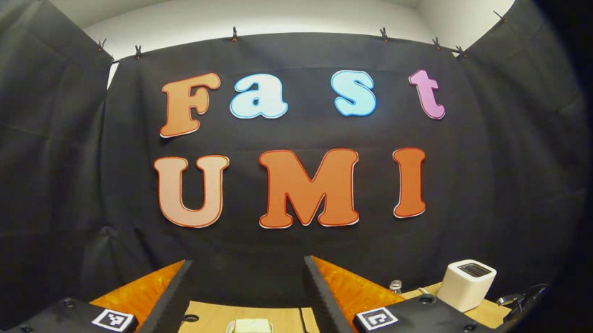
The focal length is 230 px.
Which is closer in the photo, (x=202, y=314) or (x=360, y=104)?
(x=202, y=314)

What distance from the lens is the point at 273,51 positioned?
92.0 cm

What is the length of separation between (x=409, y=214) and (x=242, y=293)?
70.8 centimetres

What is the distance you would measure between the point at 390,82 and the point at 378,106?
0.184m

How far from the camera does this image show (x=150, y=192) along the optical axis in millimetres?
756

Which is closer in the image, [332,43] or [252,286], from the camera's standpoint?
[252,286]

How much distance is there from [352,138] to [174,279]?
804 millimetres

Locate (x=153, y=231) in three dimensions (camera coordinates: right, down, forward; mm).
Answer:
(-547, 307, 729)

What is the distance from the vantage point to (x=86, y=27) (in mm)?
1311

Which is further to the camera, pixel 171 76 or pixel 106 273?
pixel 171 76

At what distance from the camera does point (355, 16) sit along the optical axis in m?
1.749

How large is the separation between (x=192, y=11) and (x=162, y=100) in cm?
158.5

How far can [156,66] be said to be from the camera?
885 millimetres

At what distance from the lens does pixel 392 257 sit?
2.477ft

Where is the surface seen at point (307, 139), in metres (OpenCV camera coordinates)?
(0.041, -0.109, 0.820)

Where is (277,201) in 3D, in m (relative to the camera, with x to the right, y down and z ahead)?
(-0.063, 0.135, 0.768)

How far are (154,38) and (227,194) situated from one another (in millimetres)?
1887

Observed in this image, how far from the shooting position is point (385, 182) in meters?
0.804

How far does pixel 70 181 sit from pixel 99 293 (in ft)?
1.646

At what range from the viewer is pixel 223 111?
2.741ft

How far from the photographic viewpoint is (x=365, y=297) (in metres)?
0.093
